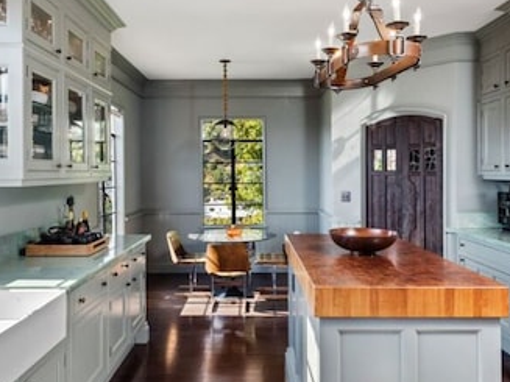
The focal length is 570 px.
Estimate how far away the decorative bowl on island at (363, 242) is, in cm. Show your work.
Endpoints: (330, 237), (398, 237)
Real size ≈ 36.3 cm
Size in pixels = 398 - 330 = 68 px
Distance from the camera = focal length × real size / size in pixels = 570 × 36.3 / 68 = 304.3 cm
